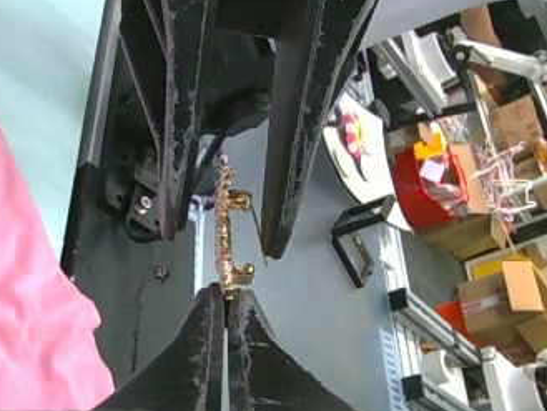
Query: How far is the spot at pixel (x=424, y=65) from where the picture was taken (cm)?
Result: 149.5 centimeters
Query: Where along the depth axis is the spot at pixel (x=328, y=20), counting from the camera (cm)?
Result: 13.7 centimeters
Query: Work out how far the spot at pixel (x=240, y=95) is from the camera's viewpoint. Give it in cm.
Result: 46.1 centimeters
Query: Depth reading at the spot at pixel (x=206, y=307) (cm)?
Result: 13.0 centimeters
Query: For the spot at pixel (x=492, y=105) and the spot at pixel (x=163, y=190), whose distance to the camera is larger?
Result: The spot at pixel (x=492, y=105)
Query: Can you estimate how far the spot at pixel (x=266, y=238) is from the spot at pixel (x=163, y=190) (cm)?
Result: 2.7 centimeters
